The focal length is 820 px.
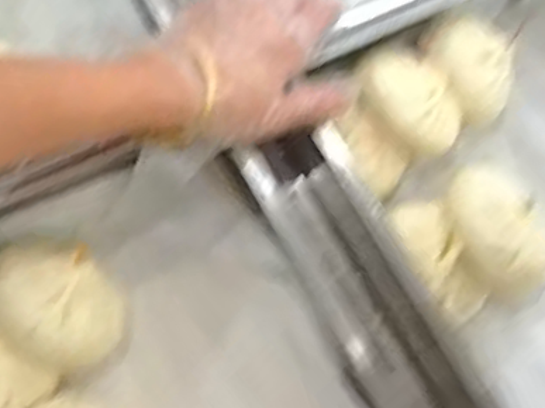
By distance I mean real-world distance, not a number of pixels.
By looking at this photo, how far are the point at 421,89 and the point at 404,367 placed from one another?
188 millimetres

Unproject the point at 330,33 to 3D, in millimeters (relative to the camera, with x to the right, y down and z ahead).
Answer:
(39, -116, 558)

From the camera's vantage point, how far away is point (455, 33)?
1.942 feet

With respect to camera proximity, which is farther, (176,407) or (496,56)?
(496,56)

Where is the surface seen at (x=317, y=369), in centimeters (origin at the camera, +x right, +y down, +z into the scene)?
(2.9, 10.9, 55.5)

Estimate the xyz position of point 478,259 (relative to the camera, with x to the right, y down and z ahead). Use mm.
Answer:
(135, 36, 557)

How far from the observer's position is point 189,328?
1.830 feet

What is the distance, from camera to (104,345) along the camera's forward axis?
513 millimetres

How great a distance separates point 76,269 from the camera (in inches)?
20.02

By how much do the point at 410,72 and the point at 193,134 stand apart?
0.173 m

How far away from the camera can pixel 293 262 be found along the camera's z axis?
56.5cm

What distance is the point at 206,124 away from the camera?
482mm

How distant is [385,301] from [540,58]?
0.854 feet

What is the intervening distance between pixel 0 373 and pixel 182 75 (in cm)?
20.5

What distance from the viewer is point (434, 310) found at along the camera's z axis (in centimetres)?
56.1

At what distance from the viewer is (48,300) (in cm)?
48.7

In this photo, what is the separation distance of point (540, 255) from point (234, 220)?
0.204 m

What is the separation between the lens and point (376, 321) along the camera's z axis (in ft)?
1.834

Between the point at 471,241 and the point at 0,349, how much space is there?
12.09 inches
